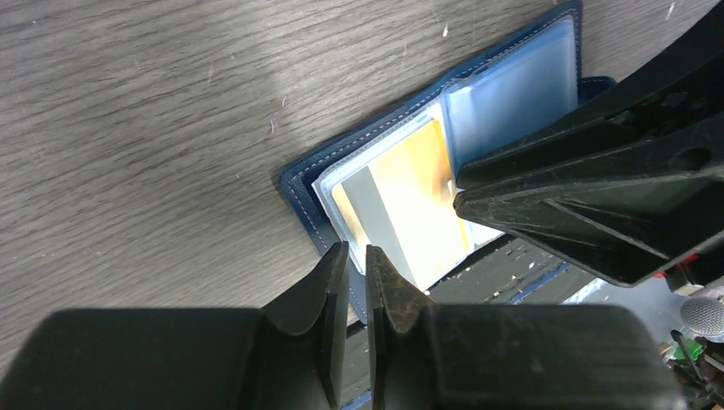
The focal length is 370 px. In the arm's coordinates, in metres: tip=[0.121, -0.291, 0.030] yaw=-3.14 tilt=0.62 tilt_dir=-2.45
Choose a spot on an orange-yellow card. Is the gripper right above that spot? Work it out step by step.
Orange-yellow card: pixel (418, 196)
Spot straight below the gripper: (342, 238)
Offset right in the image ≈ 0.038 m
Offset up in the image ≈ 0.012 m
Image right, in the arm's axes = (cos(yaw), sin(yaw)) = (cos(-3.14), sin(-3.14)) = (-1.000, -0.002)
Image up, in the arm's axes = (-sin(yaw), cos(yaw)) = (0.002, -1.000)
Move = offset right * image right + offset up * image up = 0.038 * (-1.000, -0.002) + 0.012 * (0.002, -1.000) = (-0.038, -0.012) m
New position = tip + move = (0.121, -0.291) + (-0.038, -0.012) = (0.083, -0.303) m
Distance to move = sqrt((-0.038)^2 + (-0.012)^2) = 0.040 m
Lined up (within 0.02 m)? 0.040 >= 0.02, so no
